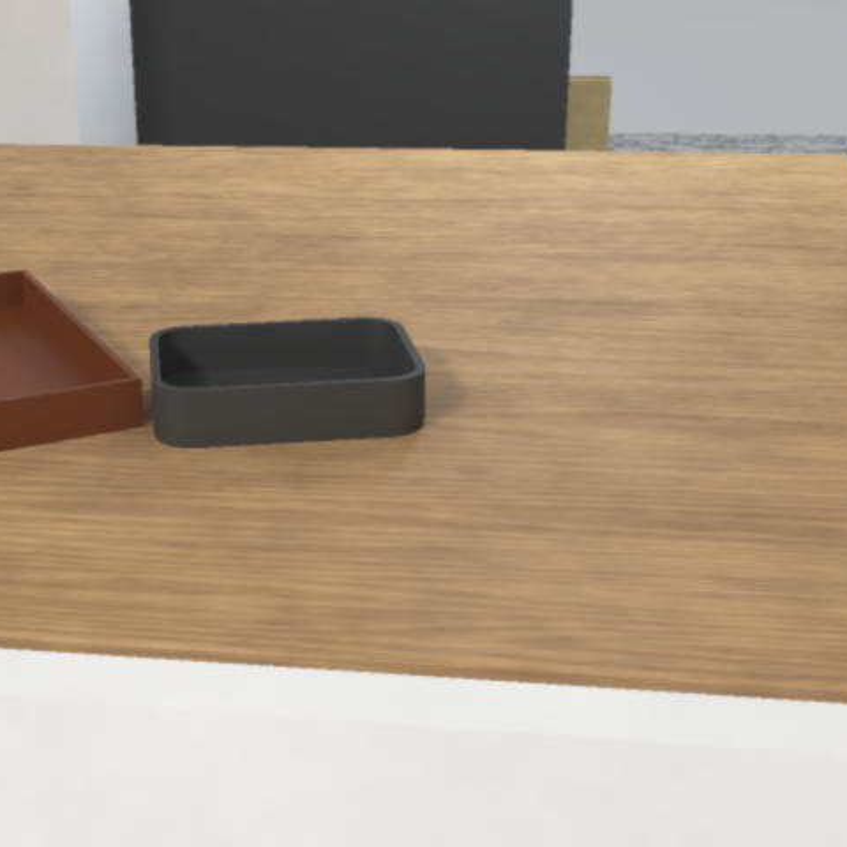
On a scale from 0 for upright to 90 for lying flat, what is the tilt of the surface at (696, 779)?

0°

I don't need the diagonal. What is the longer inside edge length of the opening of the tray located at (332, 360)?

14.3 cm

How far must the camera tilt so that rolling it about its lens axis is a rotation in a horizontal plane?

68°

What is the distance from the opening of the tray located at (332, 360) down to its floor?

2.8 cm

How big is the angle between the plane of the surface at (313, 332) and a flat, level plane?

90°

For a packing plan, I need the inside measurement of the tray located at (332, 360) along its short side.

10.6 cm

